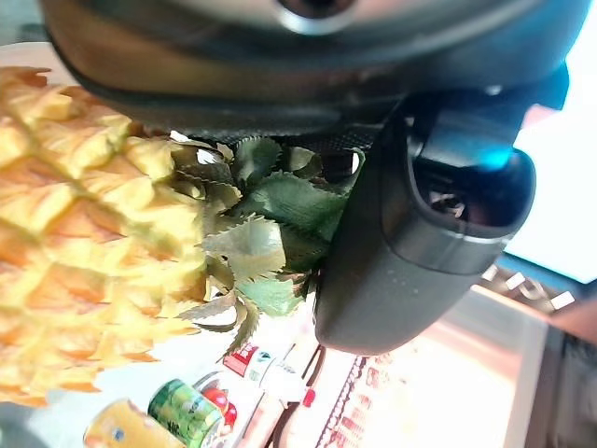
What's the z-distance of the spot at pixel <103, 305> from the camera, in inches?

3.2 inches

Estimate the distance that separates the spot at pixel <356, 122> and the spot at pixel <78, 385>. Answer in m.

0.122 meters

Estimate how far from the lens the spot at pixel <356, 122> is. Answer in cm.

6.6 centimeters

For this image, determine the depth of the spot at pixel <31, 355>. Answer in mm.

76 millimeters

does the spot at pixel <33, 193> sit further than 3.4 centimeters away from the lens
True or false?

True

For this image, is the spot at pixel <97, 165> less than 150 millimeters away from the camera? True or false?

True

